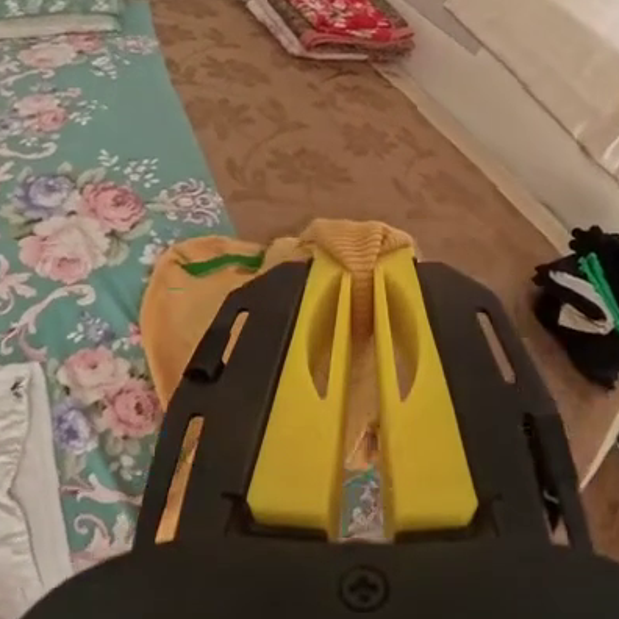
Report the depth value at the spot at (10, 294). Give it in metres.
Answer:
approximately 0.617 metres
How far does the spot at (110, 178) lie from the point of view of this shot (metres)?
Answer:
approximately 0.810 metres
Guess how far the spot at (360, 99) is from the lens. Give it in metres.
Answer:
approximately 1.332 metres
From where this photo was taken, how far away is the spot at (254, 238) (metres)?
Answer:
approximately 0.864 metres
